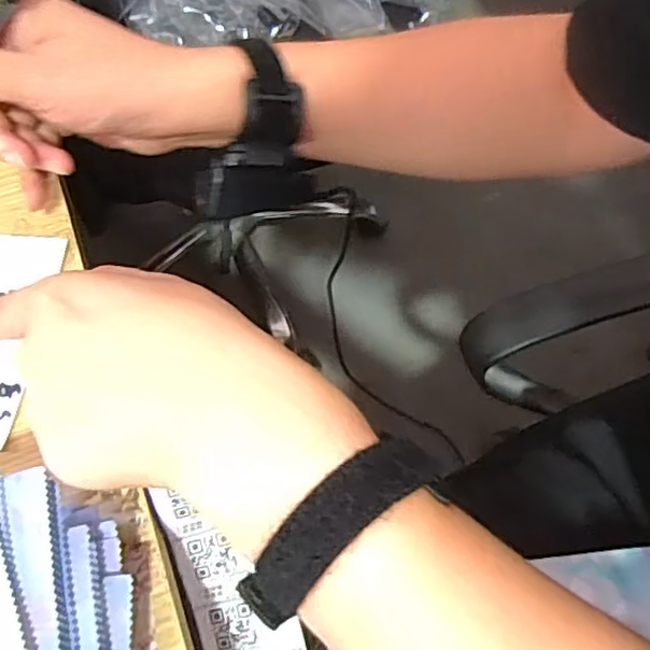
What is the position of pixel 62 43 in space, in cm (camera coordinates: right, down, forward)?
(-12.8, -13.7, 30.4)

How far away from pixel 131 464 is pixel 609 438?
35.3cm

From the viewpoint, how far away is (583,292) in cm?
55.2

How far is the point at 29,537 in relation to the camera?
0.249 metres

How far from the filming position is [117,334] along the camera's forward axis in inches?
9.80

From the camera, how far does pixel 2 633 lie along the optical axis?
228 millimetres

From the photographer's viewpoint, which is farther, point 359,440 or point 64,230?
point 64,230

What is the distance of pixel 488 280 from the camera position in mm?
1207

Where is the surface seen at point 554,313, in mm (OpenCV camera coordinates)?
(184, -10, 544)

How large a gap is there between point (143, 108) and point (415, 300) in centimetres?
90.4

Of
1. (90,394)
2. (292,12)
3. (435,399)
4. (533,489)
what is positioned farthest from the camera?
(435,399)

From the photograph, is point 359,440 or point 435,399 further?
point 435,399

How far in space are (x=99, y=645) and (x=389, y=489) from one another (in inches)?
4.80

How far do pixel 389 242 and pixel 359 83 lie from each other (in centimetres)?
84.4

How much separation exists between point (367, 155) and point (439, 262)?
2.720 ft

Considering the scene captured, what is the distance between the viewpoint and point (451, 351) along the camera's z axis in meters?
1.155

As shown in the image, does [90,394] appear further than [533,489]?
No

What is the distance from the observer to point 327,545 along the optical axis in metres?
0.222

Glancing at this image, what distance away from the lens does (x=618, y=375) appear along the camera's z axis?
27.07 inches

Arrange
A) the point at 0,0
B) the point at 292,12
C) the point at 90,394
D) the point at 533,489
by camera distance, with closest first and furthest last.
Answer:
1. the point at 90,394
2. the point at 0,0
3. the point at 533,489
4. the point at 292,12

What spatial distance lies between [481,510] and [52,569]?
301 mm

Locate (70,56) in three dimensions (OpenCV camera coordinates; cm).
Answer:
(-12.4, -13.1, 30.5)

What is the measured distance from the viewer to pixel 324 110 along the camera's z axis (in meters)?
0.364
